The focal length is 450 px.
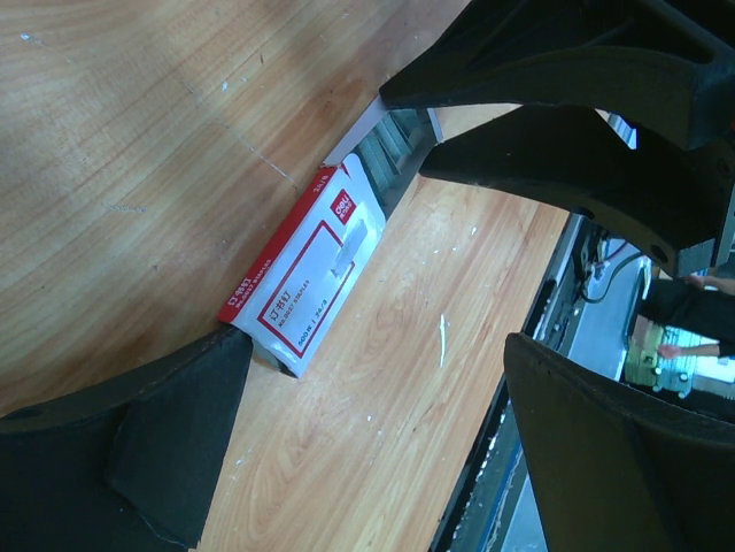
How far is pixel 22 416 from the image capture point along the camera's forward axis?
71mm

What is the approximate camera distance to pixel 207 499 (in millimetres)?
118

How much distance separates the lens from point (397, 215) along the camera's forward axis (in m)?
0.217

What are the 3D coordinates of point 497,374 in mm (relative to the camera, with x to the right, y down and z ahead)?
(98, 75, 356)

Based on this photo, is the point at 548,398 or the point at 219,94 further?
the point at 219,94

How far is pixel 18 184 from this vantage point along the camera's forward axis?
0.325 ft

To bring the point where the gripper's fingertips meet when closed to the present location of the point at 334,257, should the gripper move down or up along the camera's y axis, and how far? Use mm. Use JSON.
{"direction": "up", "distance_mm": 27}

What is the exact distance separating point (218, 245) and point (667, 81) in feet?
0.421

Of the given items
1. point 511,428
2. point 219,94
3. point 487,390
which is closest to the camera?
point 219,94

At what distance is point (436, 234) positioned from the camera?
9.80 inches

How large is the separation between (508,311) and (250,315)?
257 mm

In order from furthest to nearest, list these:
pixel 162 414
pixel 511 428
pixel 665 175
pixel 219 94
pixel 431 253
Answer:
pixel 511 428 > pixel 431 253 > pixel 665 175 > pixel 219 94 > pixel 162 414

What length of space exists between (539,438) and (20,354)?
0.128m

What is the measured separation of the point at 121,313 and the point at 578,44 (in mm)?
156

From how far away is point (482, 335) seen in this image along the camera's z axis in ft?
1.053

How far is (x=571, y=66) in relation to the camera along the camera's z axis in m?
0.125

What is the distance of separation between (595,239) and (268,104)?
1.604ft

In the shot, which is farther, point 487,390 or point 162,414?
point 487,390

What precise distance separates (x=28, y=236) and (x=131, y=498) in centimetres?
6.4

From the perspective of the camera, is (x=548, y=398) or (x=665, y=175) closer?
(x=548, y=398)

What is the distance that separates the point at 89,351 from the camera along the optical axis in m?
0.115

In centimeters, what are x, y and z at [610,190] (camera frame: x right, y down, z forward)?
(8.8, -3.3, 16.5)

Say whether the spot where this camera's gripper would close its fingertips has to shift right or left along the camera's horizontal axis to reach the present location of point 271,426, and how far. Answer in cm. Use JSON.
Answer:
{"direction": "left", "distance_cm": 3.8}

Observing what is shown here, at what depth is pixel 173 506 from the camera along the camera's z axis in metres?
0.099

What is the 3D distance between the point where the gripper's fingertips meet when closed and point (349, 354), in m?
0.056

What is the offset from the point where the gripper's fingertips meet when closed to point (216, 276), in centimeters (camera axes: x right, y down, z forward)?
(-4.9, -2.0, -0.7)

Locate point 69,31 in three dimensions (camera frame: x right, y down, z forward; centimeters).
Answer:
(-7.0, -5.7, 10.2)
